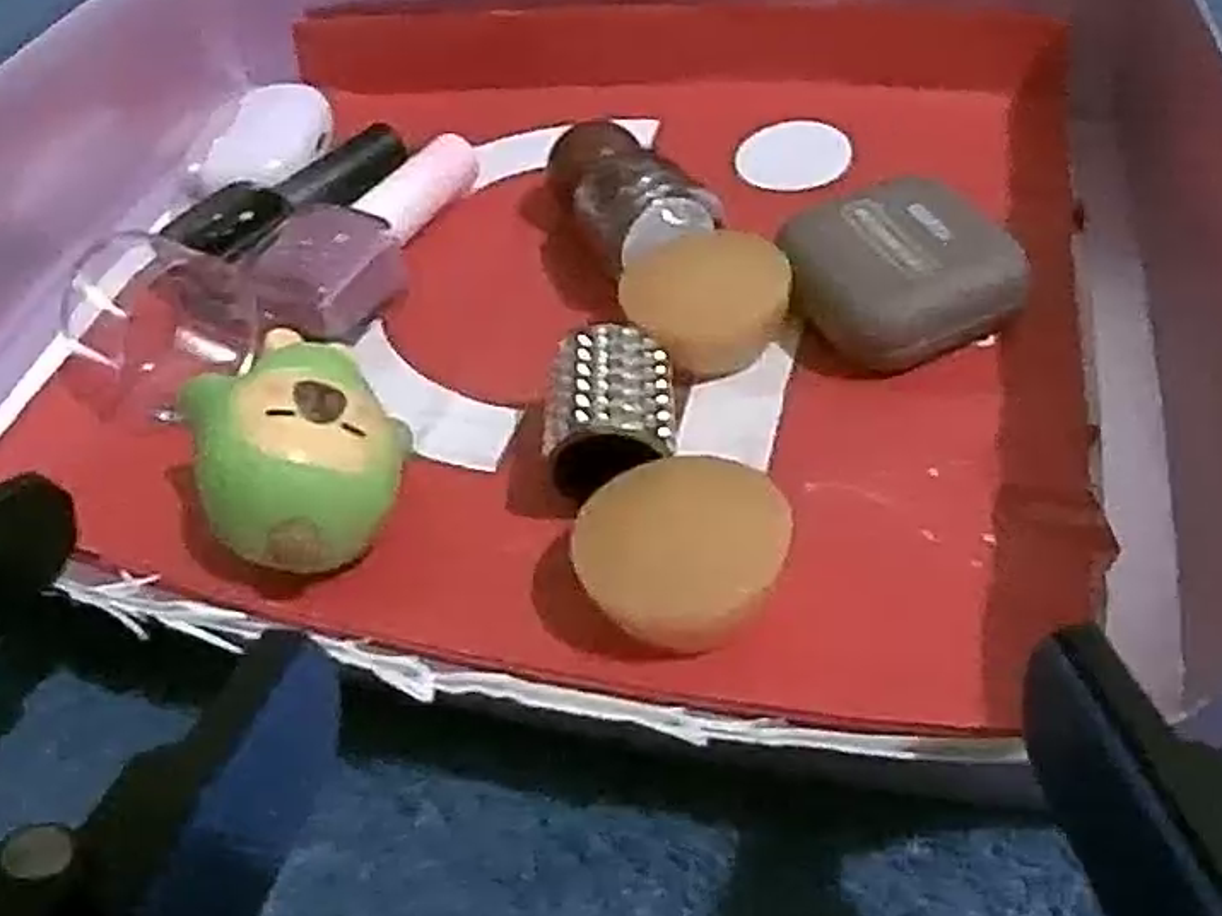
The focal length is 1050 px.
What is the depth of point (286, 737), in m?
0.096
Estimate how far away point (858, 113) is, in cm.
29.7
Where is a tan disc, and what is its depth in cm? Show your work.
Position in the image: (677, 546)
Endpoints: (614, 621), (753, 470)
Apparent size = sqrt((753 - 614)^2 + (621 - 470)^2) = 205 px
True size ≈ 3.6 cm
Depth = focal length * true size / apparent size = 1050 * 3.6 / 205 = 18.4 cm
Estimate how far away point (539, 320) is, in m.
0.250
